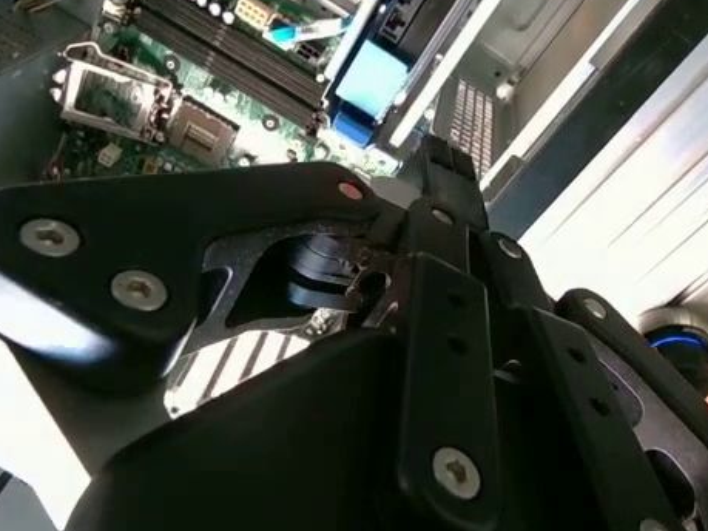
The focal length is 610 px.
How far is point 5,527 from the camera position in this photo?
4.464 ft

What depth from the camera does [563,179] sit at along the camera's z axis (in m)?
0.230

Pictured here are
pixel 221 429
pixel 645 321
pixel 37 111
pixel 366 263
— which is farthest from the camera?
pixel 645 321

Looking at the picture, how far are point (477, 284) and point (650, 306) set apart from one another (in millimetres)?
427

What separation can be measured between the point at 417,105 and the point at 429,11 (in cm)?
3.8

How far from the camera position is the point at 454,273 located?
9.9cm

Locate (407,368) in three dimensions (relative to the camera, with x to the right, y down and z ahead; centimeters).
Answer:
(0.7, 1.3, 7.7)

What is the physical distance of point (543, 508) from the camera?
0.075 meters

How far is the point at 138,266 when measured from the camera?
0.259 feet

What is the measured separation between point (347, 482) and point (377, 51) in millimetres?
196

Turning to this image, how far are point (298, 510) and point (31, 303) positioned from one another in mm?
37

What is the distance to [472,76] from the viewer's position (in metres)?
0.374

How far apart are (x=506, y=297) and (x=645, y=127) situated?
13.05 inches

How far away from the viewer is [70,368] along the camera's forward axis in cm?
7.3

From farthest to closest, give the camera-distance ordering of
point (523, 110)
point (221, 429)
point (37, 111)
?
point (37, 111)
point (523, 110)
point (221, 429)

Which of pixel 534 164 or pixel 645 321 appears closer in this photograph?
pixel 534 164

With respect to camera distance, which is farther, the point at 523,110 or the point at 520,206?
the point at 523,110

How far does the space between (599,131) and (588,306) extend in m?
0.120

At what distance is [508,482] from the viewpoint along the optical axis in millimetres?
77

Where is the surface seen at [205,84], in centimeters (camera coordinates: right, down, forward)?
(-9.9, -12.2, 41.2)

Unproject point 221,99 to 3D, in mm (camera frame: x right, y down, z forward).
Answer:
(-89, -112, 412)

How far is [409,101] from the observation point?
251mm

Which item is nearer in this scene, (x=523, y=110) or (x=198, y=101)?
(x=523, y=110)
